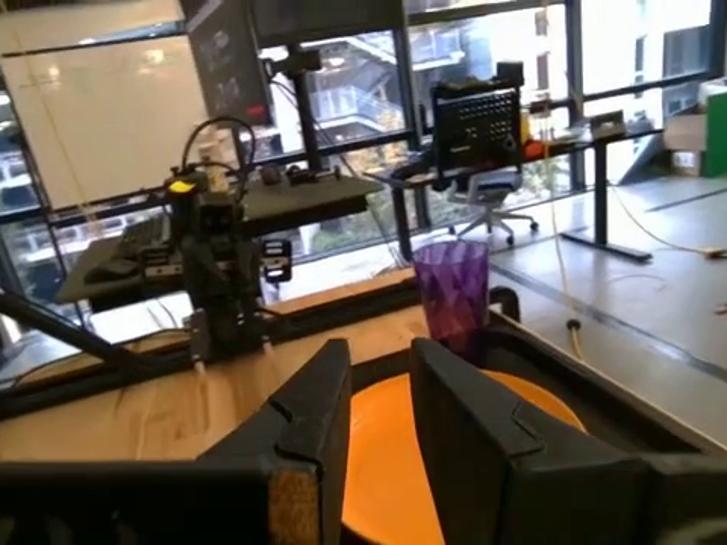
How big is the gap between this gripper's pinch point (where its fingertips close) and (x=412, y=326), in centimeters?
67.5

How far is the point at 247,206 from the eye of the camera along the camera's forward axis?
123.5 cm

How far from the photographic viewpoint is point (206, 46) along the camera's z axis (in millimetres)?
1320

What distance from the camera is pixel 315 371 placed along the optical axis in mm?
86

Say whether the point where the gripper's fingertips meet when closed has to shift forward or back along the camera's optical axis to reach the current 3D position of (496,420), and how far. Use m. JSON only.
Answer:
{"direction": "back", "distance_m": 0.040}

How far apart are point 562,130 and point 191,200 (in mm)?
2903

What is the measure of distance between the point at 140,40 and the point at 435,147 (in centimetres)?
194.8

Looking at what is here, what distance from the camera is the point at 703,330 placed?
227.9 cm

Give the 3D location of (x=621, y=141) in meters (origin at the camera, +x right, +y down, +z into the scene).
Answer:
(1.408, -0.718, 2.761)

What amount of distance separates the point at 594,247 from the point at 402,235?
4.635 ft

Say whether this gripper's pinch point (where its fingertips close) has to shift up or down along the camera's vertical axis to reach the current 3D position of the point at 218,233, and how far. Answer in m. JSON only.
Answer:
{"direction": "up", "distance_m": 0.067}

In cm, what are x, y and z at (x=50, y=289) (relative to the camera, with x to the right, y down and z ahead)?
(-227.5, 12.6, 342.7)

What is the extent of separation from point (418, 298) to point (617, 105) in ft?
15.547

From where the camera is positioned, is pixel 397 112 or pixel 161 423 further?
pixel 397 112

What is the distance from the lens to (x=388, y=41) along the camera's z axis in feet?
12.381

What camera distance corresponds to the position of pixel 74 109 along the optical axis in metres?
2.863

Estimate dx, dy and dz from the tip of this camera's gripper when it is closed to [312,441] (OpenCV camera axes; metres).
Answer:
(-0.011, 0.003, -0.048)

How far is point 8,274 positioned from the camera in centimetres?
331.1

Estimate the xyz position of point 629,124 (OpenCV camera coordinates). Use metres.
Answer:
(1.488, -0.830, 2.834)

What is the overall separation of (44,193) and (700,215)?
447.1 centimetres

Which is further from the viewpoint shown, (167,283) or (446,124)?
(446,124)

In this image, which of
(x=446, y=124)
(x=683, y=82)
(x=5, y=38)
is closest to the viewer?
(x=446, y=124)

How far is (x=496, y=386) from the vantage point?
8.1 cm

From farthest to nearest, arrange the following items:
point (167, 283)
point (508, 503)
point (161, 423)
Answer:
point (167, 283), point (161, 423), point (508, 503)

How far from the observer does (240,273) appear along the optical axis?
566 mm

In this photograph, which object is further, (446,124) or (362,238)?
(362,238)

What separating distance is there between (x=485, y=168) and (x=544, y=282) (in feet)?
3.057
